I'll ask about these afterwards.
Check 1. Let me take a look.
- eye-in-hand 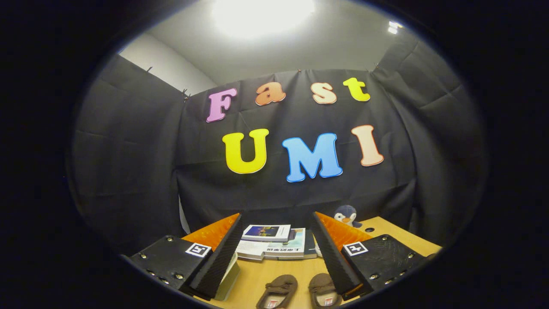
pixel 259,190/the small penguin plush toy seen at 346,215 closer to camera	the small penguin plush toy seen at 346,215
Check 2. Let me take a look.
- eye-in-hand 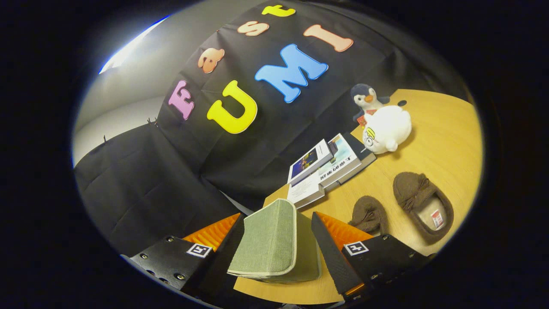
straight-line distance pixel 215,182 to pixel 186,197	298 millimeters
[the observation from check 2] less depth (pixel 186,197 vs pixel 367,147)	pixel 367,147
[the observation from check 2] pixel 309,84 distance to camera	675 millimeters
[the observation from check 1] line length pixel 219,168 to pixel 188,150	339 millimeters
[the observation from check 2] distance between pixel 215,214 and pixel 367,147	1031 millimeters
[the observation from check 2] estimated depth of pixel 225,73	701 millimeters
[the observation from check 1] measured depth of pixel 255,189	889 millimeters
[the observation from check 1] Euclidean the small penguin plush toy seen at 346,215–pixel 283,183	460 millimeters
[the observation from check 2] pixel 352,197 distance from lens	380 millimeters
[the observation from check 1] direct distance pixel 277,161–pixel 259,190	255 millimeters
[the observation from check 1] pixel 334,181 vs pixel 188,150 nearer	pixel 334,181
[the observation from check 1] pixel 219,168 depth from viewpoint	931 millimeters
